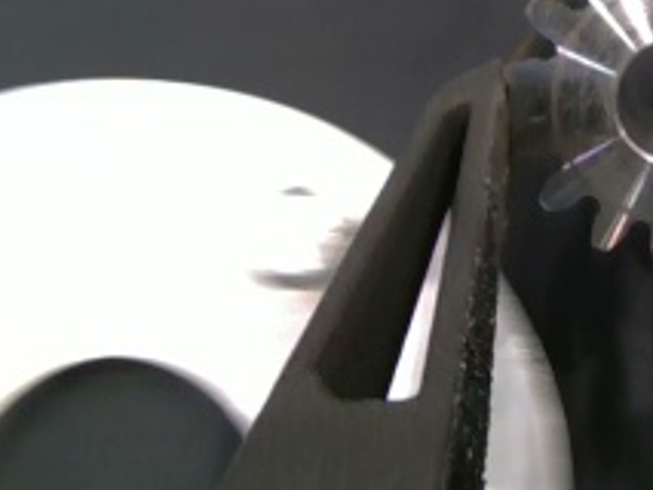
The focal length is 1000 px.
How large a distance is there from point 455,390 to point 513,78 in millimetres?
51

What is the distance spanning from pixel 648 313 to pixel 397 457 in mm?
100

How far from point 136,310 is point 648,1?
97 mm

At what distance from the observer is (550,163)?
0.162 m

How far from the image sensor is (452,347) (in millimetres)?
81

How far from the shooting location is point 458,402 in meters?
0.079

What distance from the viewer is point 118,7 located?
177mm

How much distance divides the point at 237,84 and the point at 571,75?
0.242 ft

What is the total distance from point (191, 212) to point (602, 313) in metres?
0.068

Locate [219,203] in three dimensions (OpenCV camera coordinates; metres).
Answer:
(-0.016, -0.007, 0.166)

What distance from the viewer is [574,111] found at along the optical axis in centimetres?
11.6

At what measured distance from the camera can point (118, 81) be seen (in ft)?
0.550

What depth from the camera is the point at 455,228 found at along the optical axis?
9.4 centimetres

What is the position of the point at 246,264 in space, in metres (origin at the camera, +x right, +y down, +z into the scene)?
(-0.011, 0.003, 0.166)

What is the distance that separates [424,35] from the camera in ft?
0.553

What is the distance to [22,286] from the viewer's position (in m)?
0.172

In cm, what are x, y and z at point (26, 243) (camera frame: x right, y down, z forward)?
(-4.5, -0.1, 17.1)
